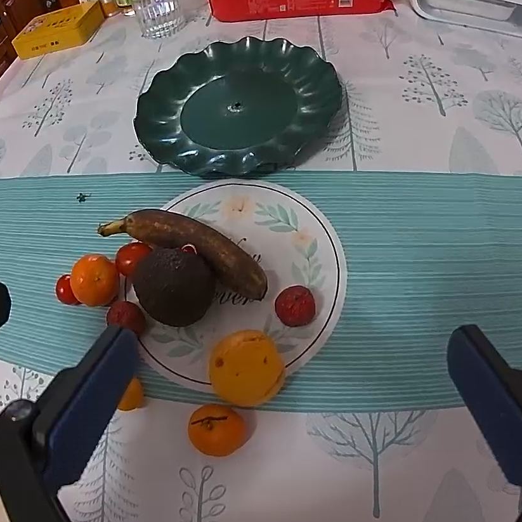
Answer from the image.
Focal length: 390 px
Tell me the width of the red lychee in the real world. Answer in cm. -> Roughly 3.2 cm
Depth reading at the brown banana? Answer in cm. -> Roughly 31.4 cm
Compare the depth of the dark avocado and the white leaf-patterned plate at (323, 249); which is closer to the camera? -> The dark avocado
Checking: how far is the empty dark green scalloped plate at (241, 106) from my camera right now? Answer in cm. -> Roughly 44.1 cm
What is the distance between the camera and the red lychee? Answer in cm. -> Roughly 28.8 cm
